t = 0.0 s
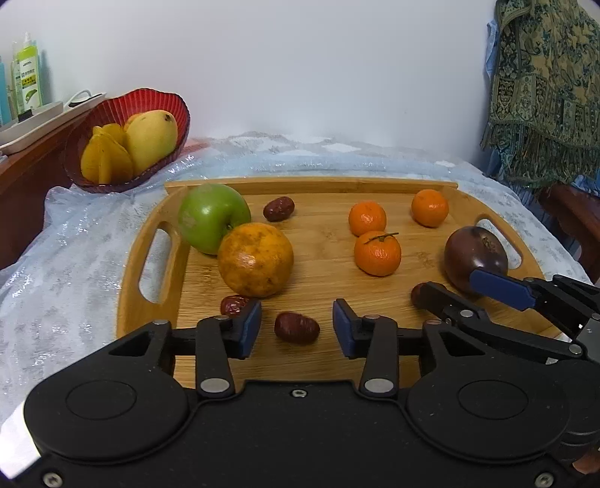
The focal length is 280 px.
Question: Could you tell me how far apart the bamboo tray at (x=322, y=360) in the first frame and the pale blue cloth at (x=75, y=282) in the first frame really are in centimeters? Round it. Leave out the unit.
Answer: 23

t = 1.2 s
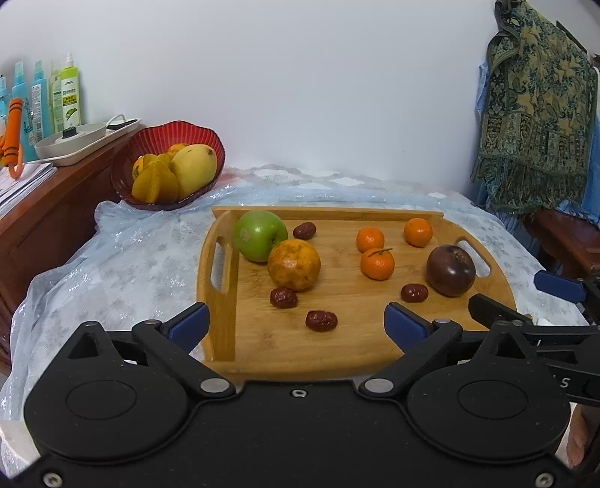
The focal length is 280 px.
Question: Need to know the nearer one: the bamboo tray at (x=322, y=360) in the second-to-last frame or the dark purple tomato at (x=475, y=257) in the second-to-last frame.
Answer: bamboo tray

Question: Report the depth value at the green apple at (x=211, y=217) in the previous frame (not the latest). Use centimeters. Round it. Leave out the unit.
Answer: 20

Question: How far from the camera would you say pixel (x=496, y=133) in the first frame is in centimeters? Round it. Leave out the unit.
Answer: 51

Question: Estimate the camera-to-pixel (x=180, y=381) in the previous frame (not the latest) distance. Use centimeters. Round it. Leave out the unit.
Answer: 14

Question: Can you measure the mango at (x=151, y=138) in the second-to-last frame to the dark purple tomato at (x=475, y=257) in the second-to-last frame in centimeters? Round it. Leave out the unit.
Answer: 38

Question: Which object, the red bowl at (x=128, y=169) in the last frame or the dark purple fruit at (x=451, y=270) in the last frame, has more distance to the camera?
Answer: red bowl

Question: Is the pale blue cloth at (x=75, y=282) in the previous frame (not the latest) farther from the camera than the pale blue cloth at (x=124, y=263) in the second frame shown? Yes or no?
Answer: no

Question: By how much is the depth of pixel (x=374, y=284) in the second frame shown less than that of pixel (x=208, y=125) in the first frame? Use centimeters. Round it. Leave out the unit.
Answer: 25

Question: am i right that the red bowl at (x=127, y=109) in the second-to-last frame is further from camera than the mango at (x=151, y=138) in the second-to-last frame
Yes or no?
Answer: yes

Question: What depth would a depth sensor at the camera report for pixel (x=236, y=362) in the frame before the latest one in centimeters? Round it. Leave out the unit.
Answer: 16

